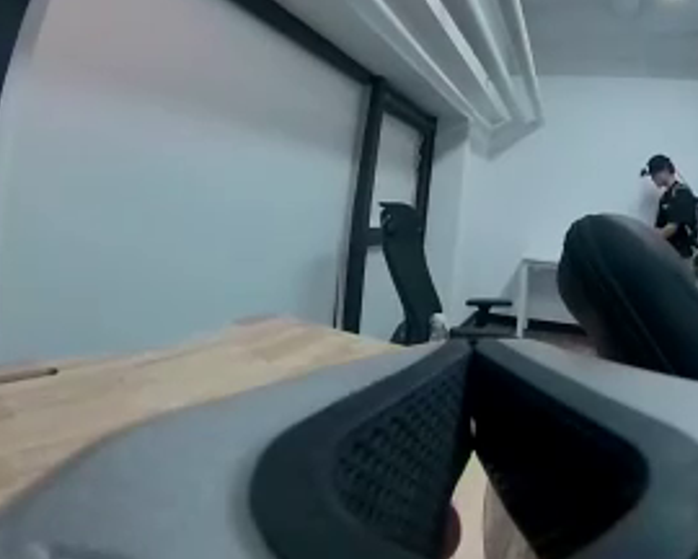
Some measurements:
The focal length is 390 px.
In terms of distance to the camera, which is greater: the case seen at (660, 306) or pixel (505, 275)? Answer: Pixel (505, 275).
